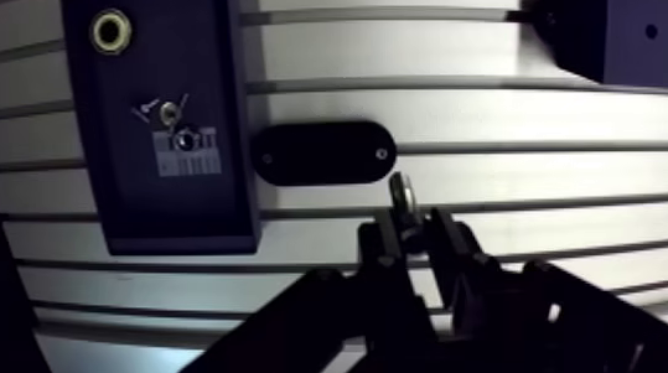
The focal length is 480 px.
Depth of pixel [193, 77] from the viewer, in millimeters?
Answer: 324
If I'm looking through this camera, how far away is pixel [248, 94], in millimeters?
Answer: 334
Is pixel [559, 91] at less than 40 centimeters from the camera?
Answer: yes
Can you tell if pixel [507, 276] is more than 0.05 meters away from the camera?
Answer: yes
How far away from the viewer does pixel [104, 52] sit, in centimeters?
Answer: 30.6
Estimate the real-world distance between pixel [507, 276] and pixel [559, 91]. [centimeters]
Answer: 25.8
